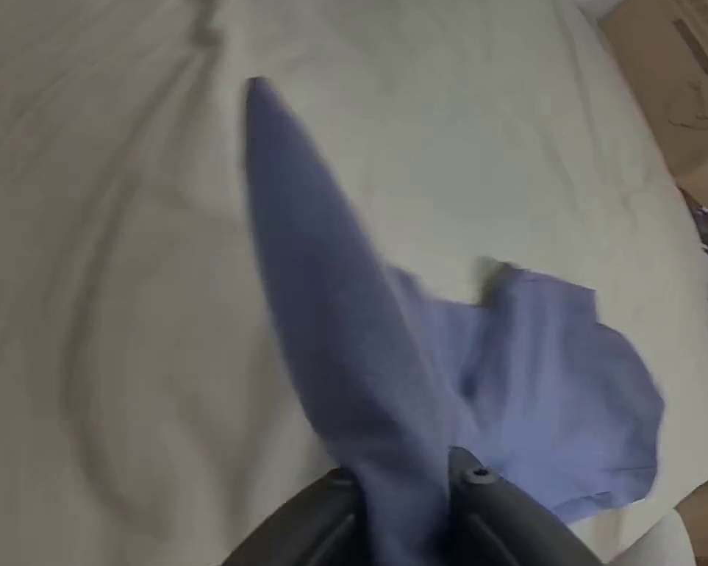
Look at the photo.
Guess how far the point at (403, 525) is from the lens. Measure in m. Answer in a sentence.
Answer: From the viewpoint of this photo, the point at (403, 525) is 0.082 m away.
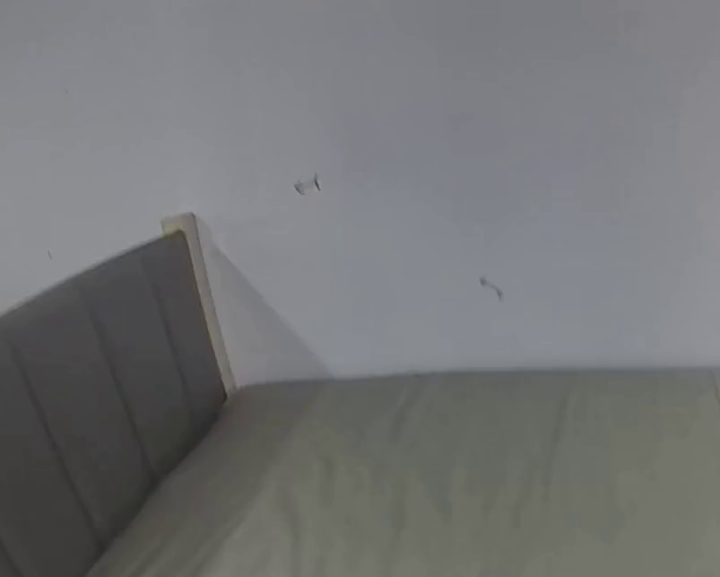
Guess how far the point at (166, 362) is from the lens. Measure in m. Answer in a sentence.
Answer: From the viewpoint of this photo, the point at (166, 362) is 0.896 m away.
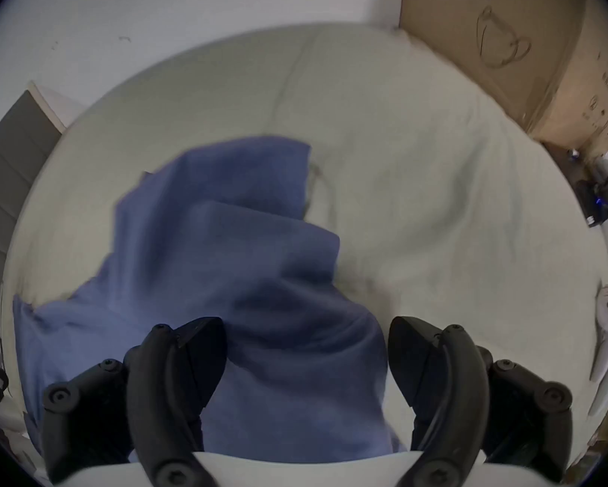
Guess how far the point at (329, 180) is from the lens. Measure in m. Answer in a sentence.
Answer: From the viewpoint of this photo, the point at (329, 180) is 0.147 m away.
